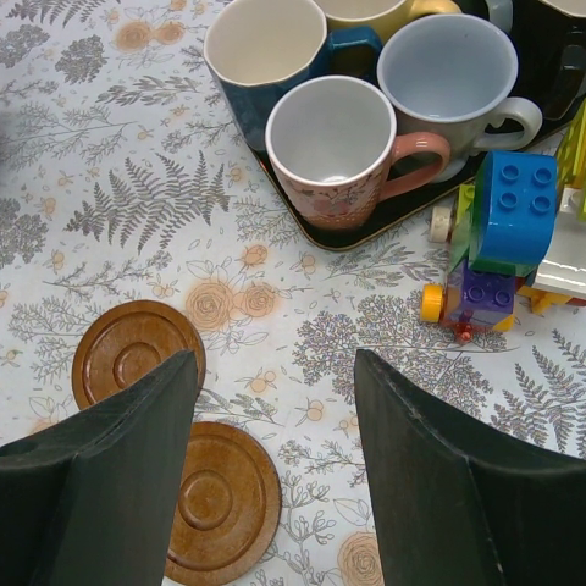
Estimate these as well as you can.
How far should I advance the hand so its fingertips are level with the pink cup at [330, 134] (centimetres)?
21.7 cm along the approach axis.
Please find the distance between the light blue cup at [442, 67] and the gripper's fingertips. In centimetres, please.
I estimate 27.5 cm.
What forward advance puts the fingertips level with the dark tray at [379, 220] (centimetres)?
Looks like 19.6 cm.
Looking down the gripper's axis, how far ahead of the tips is the toy blocks at [517, 208] (centimetres)?
Something like 11.1 cm.
For alignment with the pink cup at [330, 134], what lateral step should the arm take (centimetres)?
Just about 3.6 cm right.
